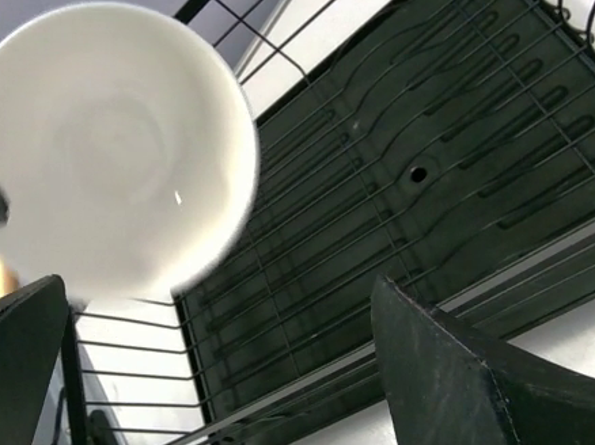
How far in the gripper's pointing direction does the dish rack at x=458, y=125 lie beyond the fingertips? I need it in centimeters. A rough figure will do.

Close to 25 centimeters.

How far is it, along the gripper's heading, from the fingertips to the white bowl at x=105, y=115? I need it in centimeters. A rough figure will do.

10 centimeters along the approach axis.

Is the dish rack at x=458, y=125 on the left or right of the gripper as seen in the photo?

Going by the photo, right.

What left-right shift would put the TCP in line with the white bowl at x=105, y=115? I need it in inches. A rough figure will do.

2 inches left to line up with the white bowl at x=105, y=115.

